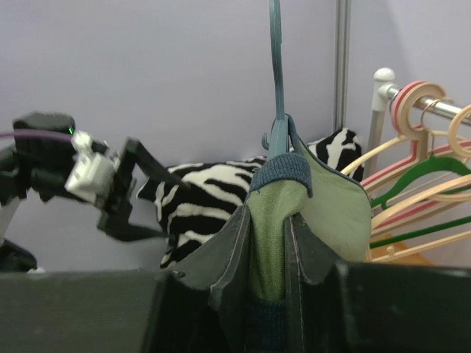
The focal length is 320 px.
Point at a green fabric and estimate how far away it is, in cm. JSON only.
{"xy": [275, 202], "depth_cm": 13.4}
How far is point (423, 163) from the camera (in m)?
0.444
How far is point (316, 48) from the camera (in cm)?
94.1
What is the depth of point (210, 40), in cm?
80.5
